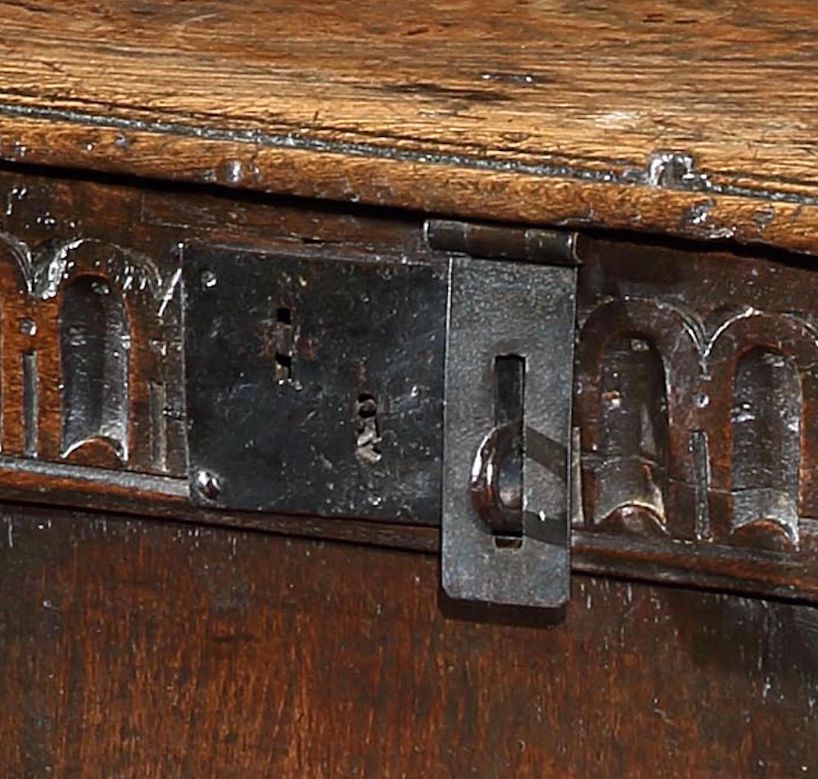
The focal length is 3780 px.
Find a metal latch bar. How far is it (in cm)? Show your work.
Pixel: (489, 436)
Edges: (506, 603), (511, 264)
Size in the image = sqrt((511 - 506)^2 + (603 - 264)^2) = 339 px
Physical size ≈ 15.2 cm
Depth = focal length * physical size / size in the image = 3780 * 15.2 / 339 = 169.5 cm
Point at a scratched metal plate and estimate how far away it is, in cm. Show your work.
Pixel: (314, 385)
Edges: (186, 252), (439, 520)
Size in the image = sqrt((439 - 186)^2 + (520 - 252)^2) = 369 px
Physical size ≈ 16.7 cm
Depth = focal length * physical size / size in the image = 3780 * 16.7 / 369 = 171.1 cm
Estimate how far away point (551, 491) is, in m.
1.693
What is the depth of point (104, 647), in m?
1.835
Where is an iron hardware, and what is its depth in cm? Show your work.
Pixel: (386, 391)
Edges: (186, 329), (569, 453)
Size in the image = sqrt((569 - 186)^2 + (453 - 329)^2) = 403 px
Physical size ≈ 18.2 cm
Depth = focal length * physical size / size in the image = 3780 * 18.2 / 403 = 170.7 cm
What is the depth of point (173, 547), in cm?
180.6
